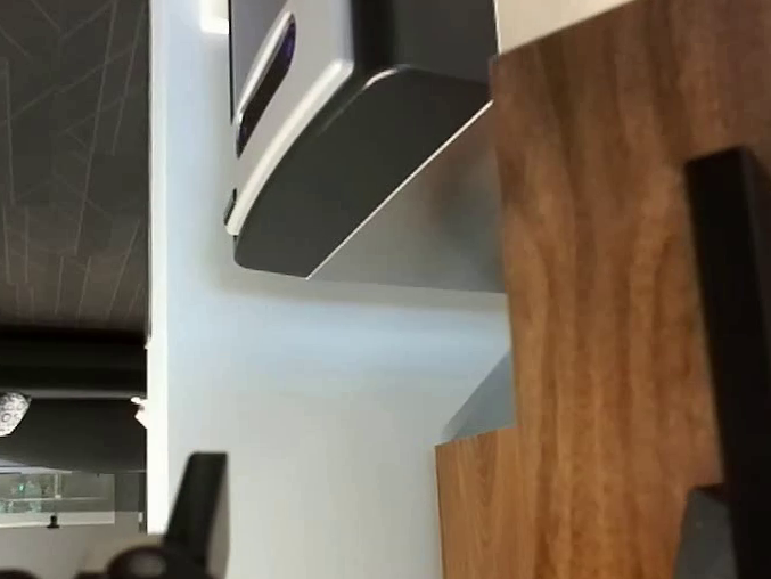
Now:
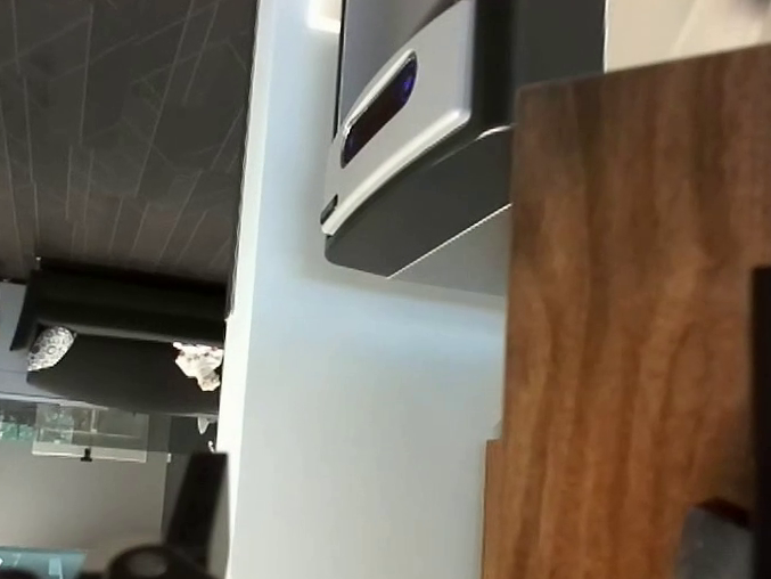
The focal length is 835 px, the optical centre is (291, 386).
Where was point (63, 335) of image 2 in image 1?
[17, 401]
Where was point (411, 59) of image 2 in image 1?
[290, 23]
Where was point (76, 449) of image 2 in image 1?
[42, 517]
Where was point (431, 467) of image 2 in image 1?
[379, 480]
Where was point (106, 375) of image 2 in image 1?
[65, 438]
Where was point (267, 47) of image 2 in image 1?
[160, 55]
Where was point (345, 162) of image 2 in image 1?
[240, 151]
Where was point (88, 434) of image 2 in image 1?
[53, 501]
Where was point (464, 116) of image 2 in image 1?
[347, 68]
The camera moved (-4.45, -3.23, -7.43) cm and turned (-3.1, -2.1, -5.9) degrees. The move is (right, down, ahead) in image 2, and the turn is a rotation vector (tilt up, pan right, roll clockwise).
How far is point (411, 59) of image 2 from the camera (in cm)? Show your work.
In image 1: (290, 23)
Lens distortion: small
With the camera's turn undone = (290, 23) rotated by (3.1, 2.1, 5.9) degrees = (362, -29)
Shift in y = -29 - 59 = -88 px
Pixels from centre = -29 - 386 = -415 px
Depth = (focal length · move down - pixels from centre · move ahead) / shift = (835 · (-3.23) - (-415) · (-7.43)) / (-88) = (-2697.05 - 3083.45) / (-88) = -5780.5 / (-88) = 65.7 cm
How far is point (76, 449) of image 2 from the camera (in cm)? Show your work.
In image 1: (42, 517)
Lens distortion: small
With the camera's turn undone = (42, 517) rotated by (3.1, 2.1, 5.9) degrees = (67, 446)
Shift in x = 67 - 76 = -9 px, too small to triangulate
Depth by eye ≈ 674.2 cm
